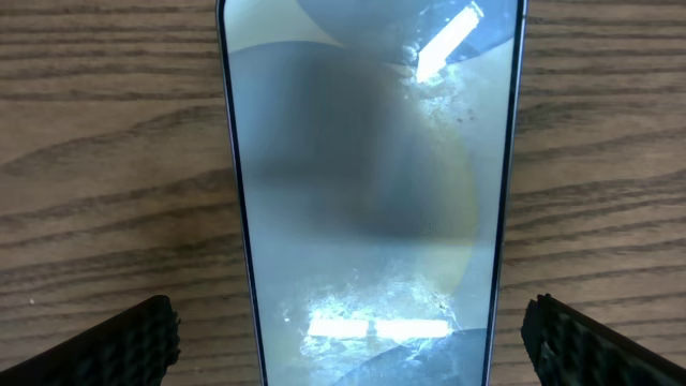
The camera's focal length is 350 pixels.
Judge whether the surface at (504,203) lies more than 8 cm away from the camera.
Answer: yes
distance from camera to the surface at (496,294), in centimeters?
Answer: about 11.4 cm
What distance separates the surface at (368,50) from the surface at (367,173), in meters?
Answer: about 0.033 m
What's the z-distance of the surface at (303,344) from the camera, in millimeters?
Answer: about 117 mm
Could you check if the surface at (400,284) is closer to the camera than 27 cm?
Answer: yes
